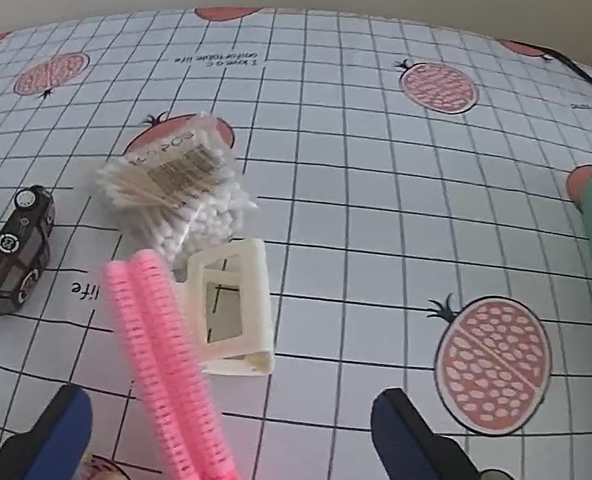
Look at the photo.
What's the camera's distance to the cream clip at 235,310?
Around 16.9 cm
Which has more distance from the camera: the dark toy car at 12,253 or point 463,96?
Point 463,96
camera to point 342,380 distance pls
Around 17.8 cm
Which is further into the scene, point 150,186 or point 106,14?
Point 106,14
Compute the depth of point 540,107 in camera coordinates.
Around 30.9 cm
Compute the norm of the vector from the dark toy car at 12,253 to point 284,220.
Around 13.9 cm
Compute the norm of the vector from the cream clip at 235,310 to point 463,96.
Around 24.8 cm
